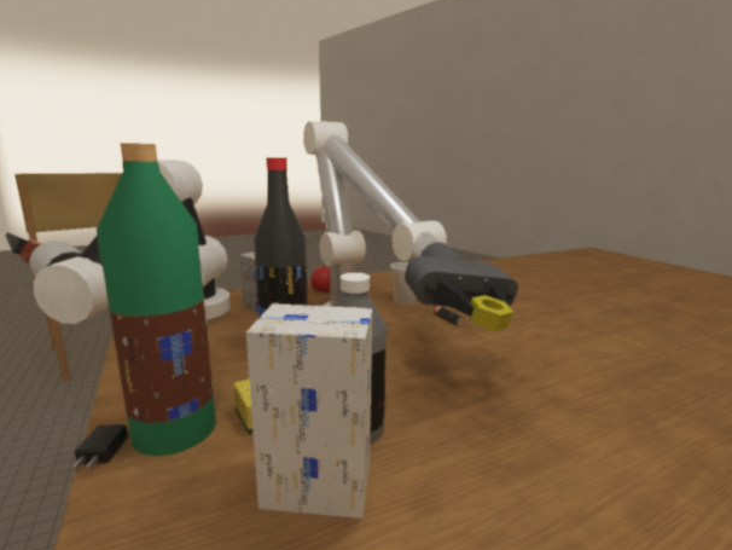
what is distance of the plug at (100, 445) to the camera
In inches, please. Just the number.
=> 16.2
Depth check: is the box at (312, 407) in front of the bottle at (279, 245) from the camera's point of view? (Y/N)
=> Y
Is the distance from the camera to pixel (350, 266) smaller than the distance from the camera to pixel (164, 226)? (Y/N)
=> N
